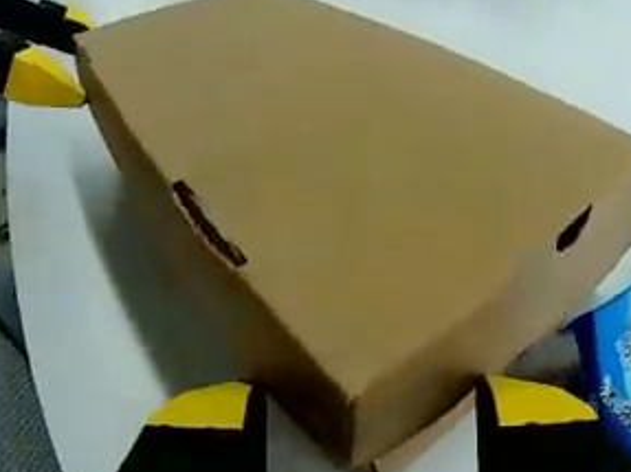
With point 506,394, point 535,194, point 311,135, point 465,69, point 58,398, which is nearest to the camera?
point 506,394

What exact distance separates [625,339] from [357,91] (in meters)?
0.142

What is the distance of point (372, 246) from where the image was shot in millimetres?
111

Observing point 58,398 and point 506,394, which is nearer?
point 506,394

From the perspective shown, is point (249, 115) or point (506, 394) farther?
point (249, 115)

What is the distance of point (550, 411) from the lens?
0.087m

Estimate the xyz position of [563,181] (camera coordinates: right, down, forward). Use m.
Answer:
(0.072, -0.015, 0.121)

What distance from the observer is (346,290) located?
102mm

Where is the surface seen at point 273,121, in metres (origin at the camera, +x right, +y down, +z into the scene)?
(-0.015, -0.039, 0.155)

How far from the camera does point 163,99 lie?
173 mm

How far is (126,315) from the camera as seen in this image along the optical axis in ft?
0.786

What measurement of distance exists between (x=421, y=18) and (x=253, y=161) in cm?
40.3

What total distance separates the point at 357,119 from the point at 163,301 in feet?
0.504

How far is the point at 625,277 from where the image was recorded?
20.7cm

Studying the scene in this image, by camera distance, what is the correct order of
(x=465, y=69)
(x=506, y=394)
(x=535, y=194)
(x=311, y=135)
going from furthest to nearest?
(x=465, y=69) > (x=311, y=135) > (x=535, y=194) > (x=506, y=394)

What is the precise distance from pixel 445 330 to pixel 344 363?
2.2 centimetres

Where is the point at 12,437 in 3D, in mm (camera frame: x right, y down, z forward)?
(-170, 116, 199)

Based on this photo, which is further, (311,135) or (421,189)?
(311,135)

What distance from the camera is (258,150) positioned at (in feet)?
0.471

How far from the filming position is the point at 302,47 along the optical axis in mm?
201

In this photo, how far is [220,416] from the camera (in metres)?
0.096

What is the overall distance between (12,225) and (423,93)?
31.7 cm

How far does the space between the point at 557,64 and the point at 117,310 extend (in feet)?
1.332
